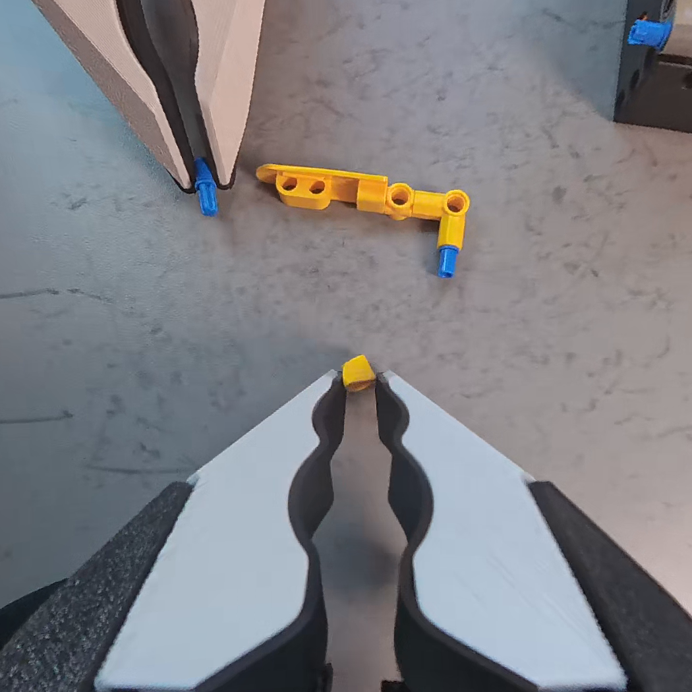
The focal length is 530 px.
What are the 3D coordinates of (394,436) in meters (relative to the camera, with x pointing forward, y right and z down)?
(0.123, 0.012, 0.022)

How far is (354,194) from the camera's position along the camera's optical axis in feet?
0.54

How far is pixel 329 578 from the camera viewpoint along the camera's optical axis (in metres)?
0.14

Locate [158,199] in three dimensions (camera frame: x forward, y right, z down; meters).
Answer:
(0.171, -0.056, -0.042)

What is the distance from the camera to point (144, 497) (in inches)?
5.97

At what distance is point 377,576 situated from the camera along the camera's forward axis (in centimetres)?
14.4

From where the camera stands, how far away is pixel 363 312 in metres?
0.16

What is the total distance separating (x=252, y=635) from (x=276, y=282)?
114 millimetres

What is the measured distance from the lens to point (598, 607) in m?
0.07

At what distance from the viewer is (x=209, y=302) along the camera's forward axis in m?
0.16

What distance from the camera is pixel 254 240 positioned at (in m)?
0.17

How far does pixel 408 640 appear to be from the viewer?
6.9 centimetres

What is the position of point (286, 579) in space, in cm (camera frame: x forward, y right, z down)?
(7.2, -0.8, 3.4)
